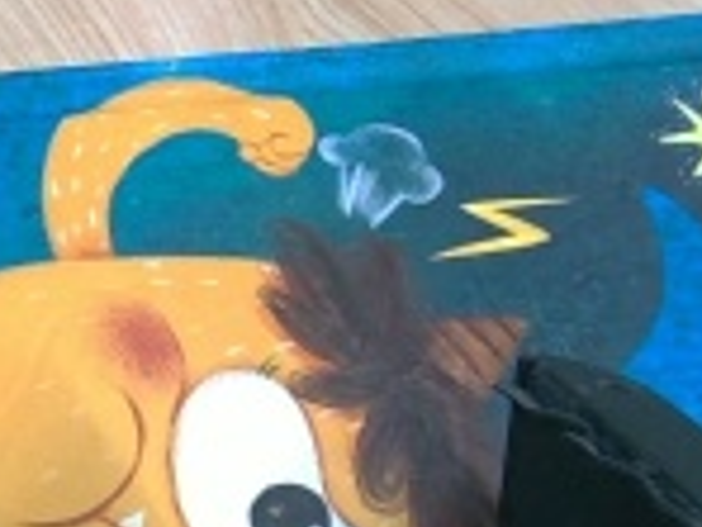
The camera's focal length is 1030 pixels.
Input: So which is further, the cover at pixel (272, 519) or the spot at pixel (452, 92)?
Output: The more distant is the spot at pixel (452, 92).
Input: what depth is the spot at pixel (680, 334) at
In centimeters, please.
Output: 13.0 cm or so.
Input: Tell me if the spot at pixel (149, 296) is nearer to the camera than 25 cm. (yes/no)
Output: Yes.
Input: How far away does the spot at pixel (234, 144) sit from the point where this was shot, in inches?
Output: Around 5.5 in.
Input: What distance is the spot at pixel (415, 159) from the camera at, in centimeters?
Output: Approximately 14.2 cm.
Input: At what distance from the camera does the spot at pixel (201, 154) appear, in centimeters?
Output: 13.8 cm or so.
